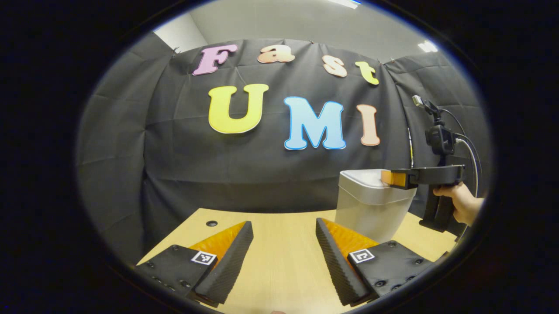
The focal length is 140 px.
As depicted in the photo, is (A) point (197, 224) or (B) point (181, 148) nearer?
(A) point (197, 224)

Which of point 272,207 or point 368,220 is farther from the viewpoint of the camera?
point 272,207

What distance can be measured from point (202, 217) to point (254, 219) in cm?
26.9

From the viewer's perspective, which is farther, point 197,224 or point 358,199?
point 197,224

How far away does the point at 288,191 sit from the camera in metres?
0.73

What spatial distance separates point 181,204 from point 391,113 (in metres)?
1.68

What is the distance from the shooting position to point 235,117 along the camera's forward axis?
69.0cm

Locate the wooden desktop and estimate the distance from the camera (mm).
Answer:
(280,257), 347 mm

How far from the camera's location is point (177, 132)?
64.2 centimetres

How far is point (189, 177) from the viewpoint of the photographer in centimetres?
66.7

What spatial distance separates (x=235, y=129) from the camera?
0.69 metres

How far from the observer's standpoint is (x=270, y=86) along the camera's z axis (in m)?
0.70

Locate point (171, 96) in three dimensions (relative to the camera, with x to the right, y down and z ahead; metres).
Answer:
(-0.729, -0.494, 0.624)

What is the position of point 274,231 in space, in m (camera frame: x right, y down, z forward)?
(-0.025, 0.329, 0.507)

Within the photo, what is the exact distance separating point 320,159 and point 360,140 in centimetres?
32.2

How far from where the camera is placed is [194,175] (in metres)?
0.67

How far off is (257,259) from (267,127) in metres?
0.67

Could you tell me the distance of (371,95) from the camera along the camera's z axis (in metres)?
0.78
